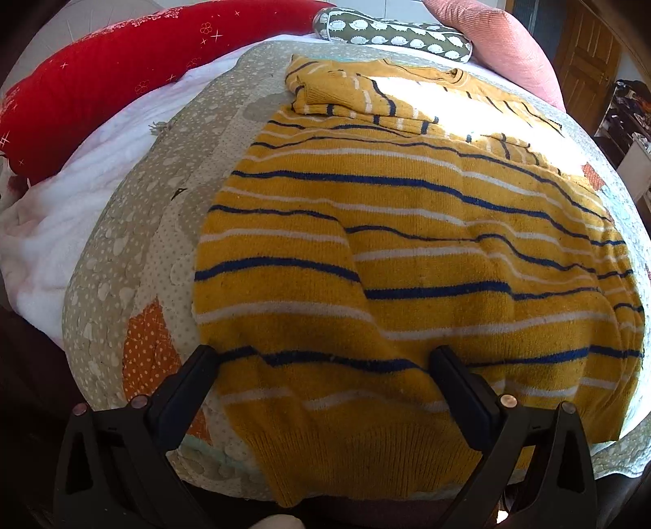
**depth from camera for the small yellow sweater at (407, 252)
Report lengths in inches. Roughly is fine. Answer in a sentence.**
Measured from the camera, the small yellow sweater at (407, 252) is 5 inches away.

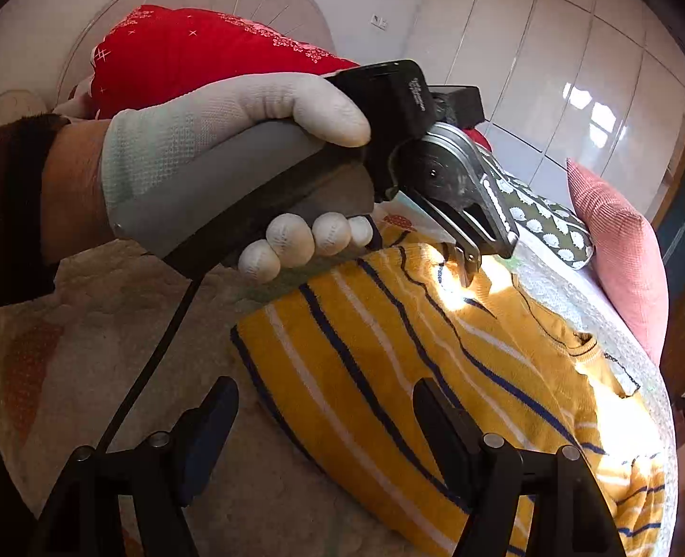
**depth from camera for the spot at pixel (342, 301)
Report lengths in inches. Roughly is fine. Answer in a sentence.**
Measured from the camera, the spot at pixel (342, 301) is 6 inches away.

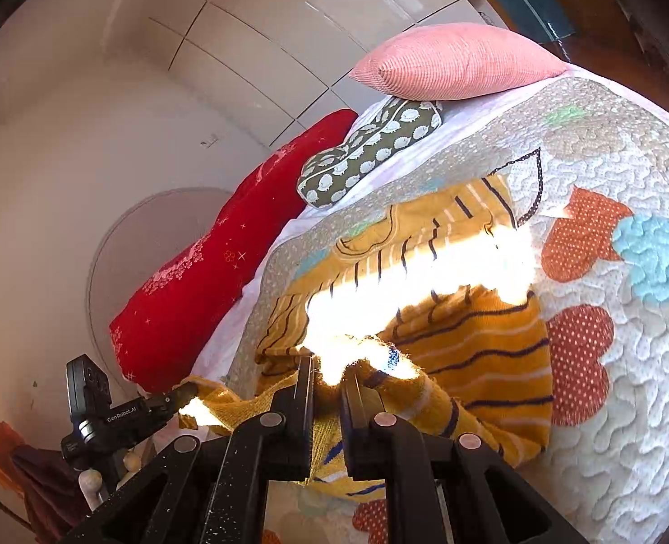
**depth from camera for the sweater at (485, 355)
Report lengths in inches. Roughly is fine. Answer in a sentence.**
Measured from the camera, the sweater at (485, 355) is 7 inches away.

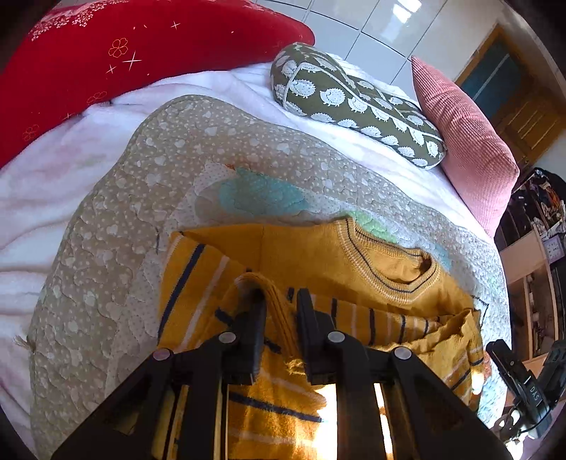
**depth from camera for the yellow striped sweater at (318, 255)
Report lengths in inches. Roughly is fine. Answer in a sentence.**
Measured from the camera, the yellow striped sweater at (318, 255) is 8 inches away.

